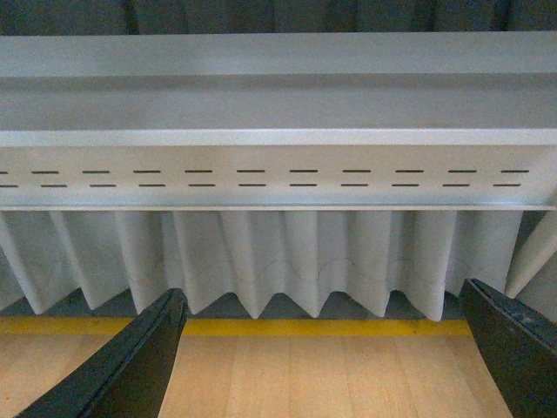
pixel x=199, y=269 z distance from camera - 74.7 cm
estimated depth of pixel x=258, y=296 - 77.5 cm
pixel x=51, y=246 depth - 78.7 cm
